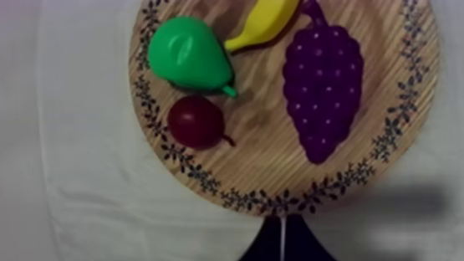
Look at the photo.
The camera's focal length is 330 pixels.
[request] Would a 3 centimetres slot accommodate the red fruit @ (196, 121) widthwise?
A: Yes
B: No
[reply] B
[request] What is the depth value of the red fruit @ (196, 121)?
A: 48.6 centimetres
B: 29.4 centimetres
[reply] B
